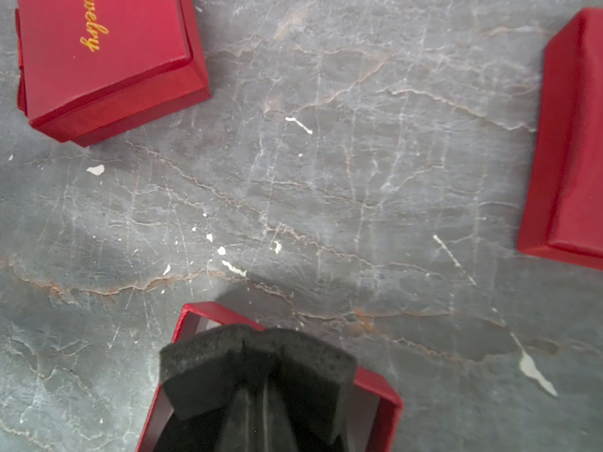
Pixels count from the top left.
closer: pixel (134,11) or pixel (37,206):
Pixel (134,11)
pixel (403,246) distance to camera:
13.8 cm
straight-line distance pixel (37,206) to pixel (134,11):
11.6 cm
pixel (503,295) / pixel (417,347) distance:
3.9 cm
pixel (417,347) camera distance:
13.1 cm
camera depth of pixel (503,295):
13.3 cm
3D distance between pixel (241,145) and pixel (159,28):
6.0 cm
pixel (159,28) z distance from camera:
12.1 cm
